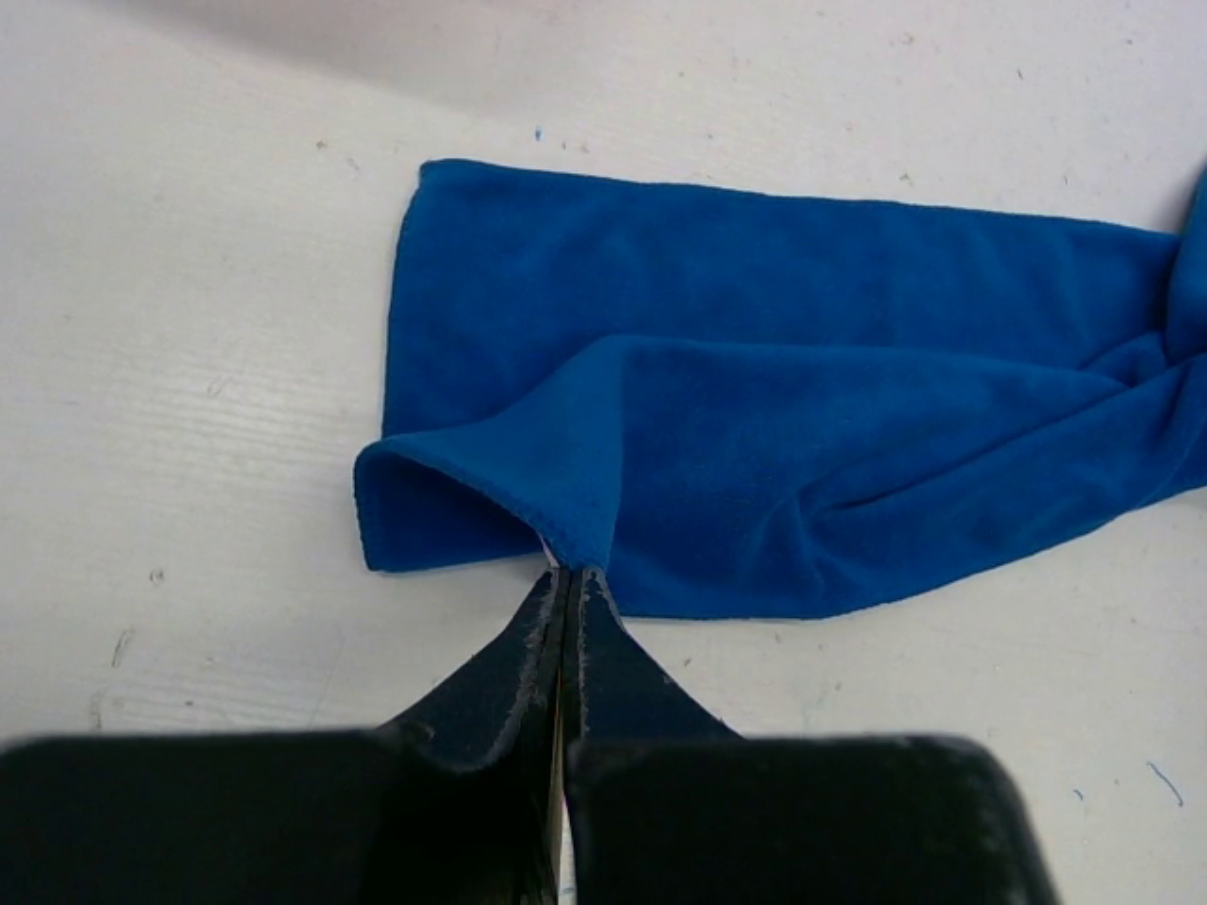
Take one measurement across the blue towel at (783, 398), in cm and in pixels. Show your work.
True span ≈ 16.5 cm
Edges: (774, 615), (793, 199)
Span in pixels = sqrt((793 - 774)^2 + (615 - 199)^2) = 416 px
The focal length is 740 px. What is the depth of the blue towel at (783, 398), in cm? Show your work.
Distance from the camera = focal length * true span / span in pixels = 740 * 16.5 / 416 = 29.4 cm
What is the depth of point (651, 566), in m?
0.257
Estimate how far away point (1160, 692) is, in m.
0.308
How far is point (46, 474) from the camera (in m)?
0.221
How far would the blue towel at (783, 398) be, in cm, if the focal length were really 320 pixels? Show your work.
Distance from the camera = focal length * true span / span in pixels = 320 * 16.5 / 416 = 12.7 cm
